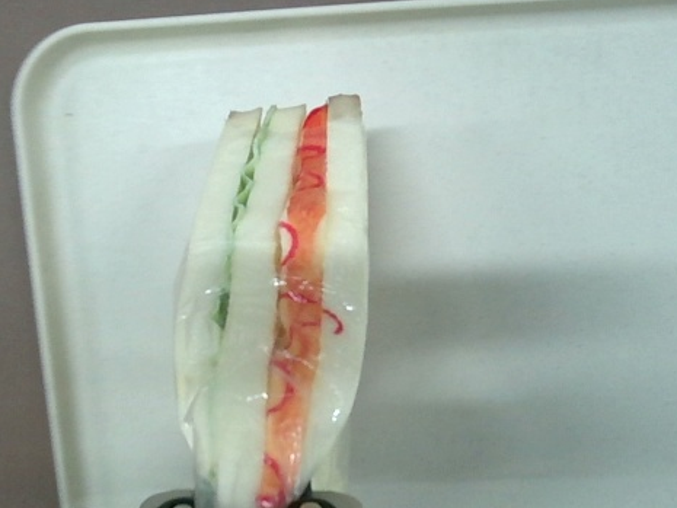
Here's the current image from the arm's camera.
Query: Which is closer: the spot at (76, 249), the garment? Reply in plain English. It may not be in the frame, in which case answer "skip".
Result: skip
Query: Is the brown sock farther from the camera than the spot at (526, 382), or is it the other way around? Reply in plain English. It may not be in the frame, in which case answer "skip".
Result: skip
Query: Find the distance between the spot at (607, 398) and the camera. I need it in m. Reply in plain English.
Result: Estimated at 0.245 m.
